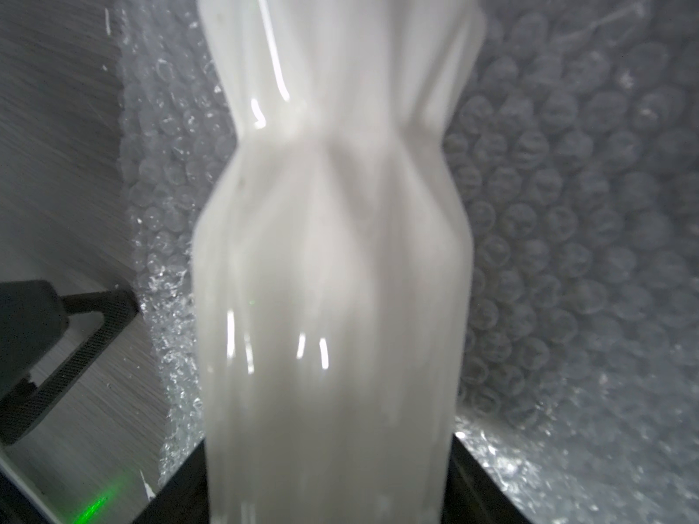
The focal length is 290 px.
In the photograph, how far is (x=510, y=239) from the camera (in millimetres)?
92

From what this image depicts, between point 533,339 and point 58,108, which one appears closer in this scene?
point 533,339

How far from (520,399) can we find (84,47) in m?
0.227

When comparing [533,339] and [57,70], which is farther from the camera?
[57,70]

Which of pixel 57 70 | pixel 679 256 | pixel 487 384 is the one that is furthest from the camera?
pixel 57 70

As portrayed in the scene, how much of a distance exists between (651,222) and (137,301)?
204 mm

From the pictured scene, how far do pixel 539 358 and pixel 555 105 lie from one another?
0.070m

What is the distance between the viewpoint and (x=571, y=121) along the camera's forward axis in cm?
8.1

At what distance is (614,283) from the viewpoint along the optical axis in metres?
0.086

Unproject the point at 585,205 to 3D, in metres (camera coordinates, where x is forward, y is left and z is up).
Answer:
(0.084, -0.064, 0.014)

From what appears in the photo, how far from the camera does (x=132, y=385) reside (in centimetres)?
16.2

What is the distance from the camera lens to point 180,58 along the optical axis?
0.113 metres

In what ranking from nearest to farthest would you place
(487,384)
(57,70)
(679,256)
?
(679,256), (487,384), (57,70)

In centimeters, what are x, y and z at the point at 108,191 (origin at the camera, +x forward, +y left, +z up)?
(14.1, 12.2, 3.3)

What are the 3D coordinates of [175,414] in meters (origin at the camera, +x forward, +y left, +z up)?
(0.155, 0.095, -0.078)

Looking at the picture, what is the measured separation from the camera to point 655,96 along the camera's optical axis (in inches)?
2.98

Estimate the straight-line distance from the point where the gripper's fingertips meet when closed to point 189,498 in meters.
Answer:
0.043

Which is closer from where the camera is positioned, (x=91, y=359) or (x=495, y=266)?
(x=495, y=266)

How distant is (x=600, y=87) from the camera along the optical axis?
0.256ft

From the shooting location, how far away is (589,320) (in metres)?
0.090

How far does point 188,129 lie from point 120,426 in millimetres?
173

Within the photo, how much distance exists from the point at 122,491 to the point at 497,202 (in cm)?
26.7

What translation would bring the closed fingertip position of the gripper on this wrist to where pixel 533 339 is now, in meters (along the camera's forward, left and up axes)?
(0.002, -0.063, 0.028)

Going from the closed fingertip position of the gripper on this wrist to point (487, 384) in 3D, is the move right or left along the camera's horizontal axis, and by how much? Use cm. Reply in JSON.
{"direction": "right", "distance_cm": 5.2}

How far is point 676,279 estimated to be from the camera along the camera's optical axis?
8.2cm

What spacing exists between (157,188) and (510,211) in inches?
5.59

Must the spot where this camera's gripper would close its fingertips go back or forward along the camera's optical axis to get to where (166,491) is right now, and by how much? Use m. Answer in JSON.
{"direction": "back", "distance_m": 0.026}
